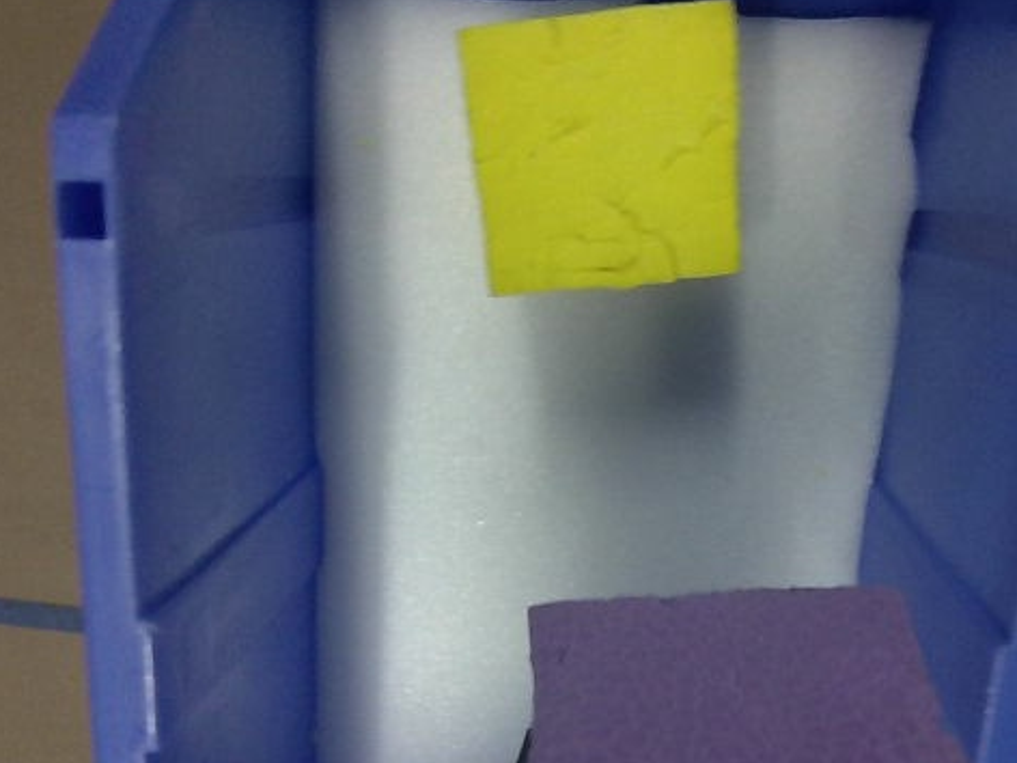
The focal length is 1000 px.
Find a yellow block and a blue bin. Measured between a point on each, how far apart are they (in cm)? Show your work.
Yellow block: pixel (606, 108), depth ≈ 23.1 cm
Blue bin: pixel (184, 117), depth ≈ 20.9 cm
Difference across the image ≈ 8.8 cm
Depth difference = 23.1 - 20.9 = 2.2 cm
Distance = sqrt(difference across the image^2 + depth difference^2) = sqrt(8.8^2 + 2.2^2) = 9.1 cm
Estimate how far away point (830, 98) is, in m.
0.28
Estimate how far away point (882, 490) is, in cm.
29.7
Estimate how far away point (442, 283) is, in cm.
29.0
